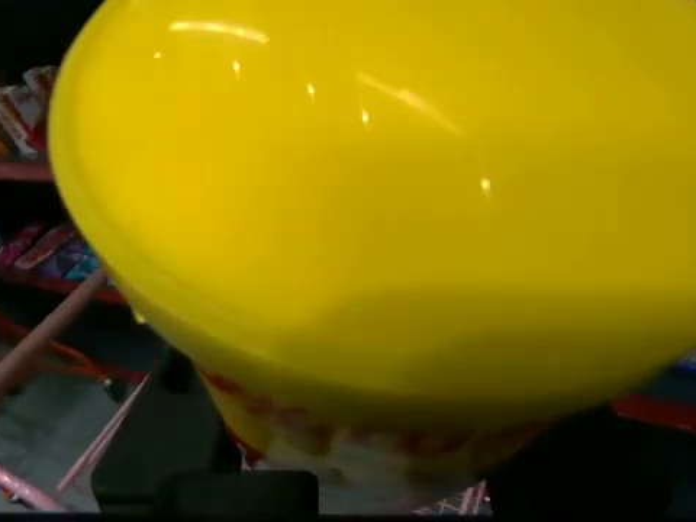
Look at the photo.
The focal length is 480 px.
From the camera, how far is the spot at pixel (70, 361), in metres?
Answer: Approximately 1.530 metres
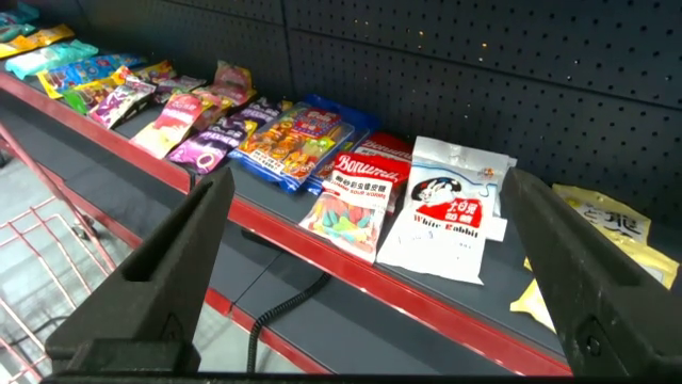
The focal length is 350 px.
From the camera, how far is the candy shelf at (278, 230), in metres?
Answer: Approximately 0.530 metres
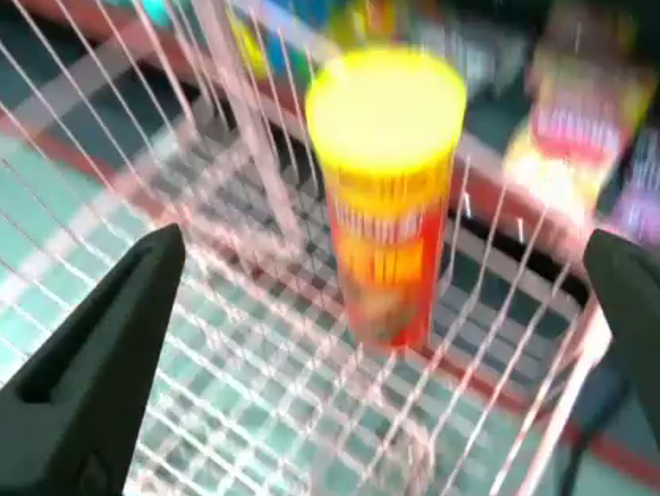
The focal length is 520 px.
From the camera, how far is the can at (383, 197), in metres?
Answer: Approximately 0.235 metres
